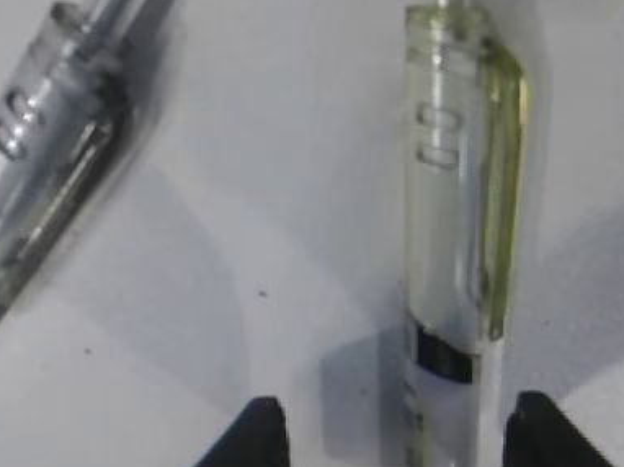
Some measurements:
to point at the pen at x=49, y=142 how must the gripper move in left right and up down
Use centimetres.
4.4 cm left and 4.3 cm up.

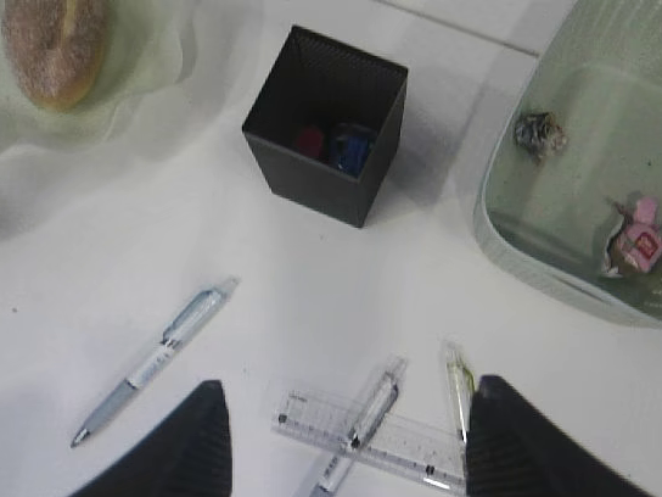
to point at the ruler how must the gripper move in left right and up down
Use centimetres.
5.4 cm right and 19.8 cm down.

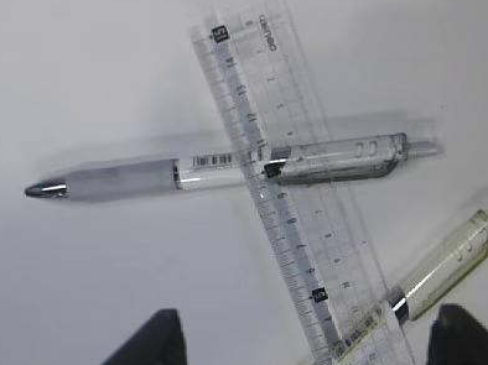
to point at the ruler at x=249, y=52 how must the gripper move in left right and up down
Use centimetres.
1.8 cm left and 3.0 cm up.

